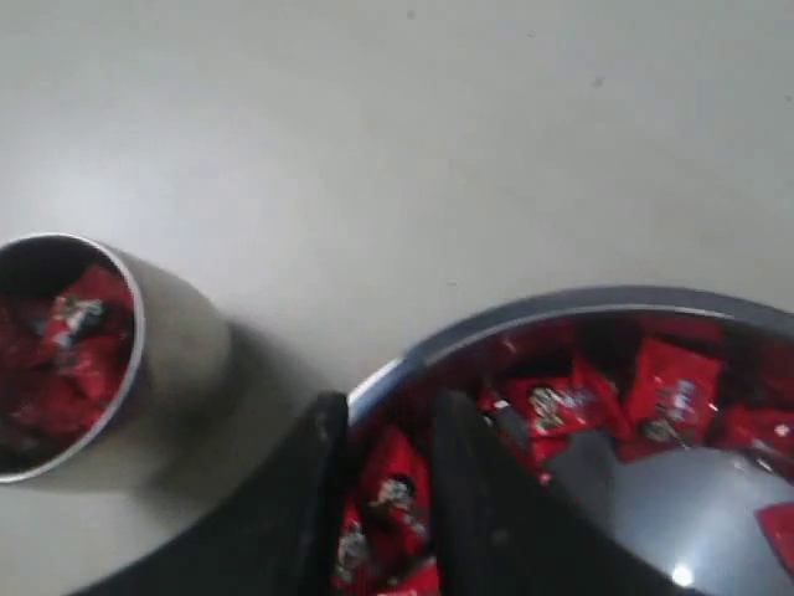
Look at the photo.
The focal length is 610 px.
### Which way is the cup at (174, 360) from the gripper, left or right?
[A] left [B] right
A

### Along the line the hand is pointing, how far ahead of the fingertips does the cup at (174, 360) lie?
[A] 0.028 m [B] 0.057 m
B

